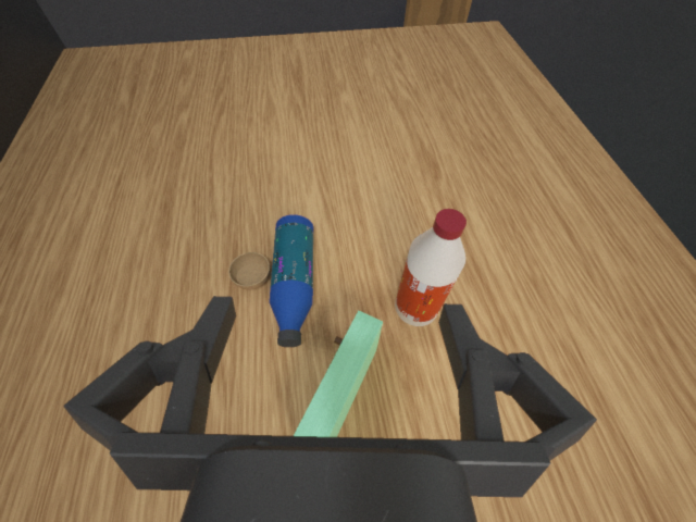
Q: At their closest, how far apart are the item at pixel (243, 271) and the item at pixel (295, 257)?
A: Roughly 0.006 m.
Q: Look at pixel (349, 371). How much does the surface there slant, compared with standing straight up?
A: Roughly 90 degrees.
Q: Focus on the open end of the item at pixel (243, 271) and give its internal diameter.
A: Roughly 0.055 m.
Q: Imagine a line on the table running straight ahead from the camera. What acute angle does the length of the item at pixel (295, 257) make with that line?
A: Roughly 3 degrees.
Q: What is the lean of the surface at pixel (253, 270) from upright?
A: Roughly 90 degrees.
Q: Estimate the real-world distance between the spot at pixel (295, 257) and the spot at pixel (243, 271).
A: Roughly 0.100 m.
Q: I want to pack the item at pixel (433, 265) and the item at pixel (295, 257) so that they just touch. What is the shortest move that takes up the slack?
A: Roughly 0.116 m.
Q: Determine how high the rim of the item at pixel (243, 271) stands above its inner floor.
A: Roughly 0.019 m.
